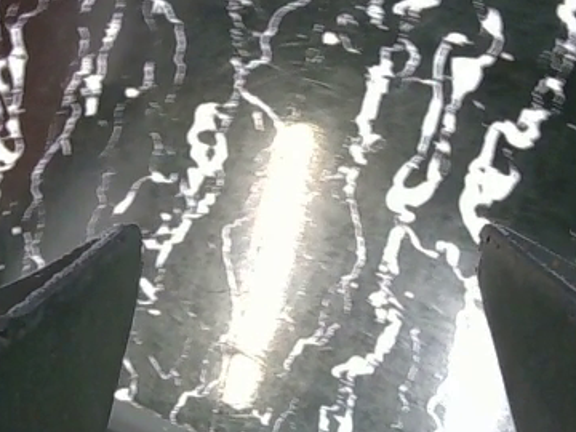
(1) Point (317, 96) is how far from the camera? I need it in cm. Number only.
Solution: 36.0
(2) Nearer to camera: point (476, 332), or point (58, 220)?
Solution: point (476, 332)
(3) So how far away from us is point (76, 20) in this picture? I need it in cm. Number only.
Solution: 41.4
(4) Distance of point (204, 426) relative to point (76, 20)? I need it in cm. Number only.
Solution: 27.7
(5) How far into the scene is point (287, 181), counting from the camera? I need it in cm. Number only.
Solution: 37.2
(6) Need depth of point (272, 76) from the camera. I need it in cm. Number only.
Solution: 36.9
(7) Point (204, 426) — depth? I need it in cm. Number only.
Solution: 40.6
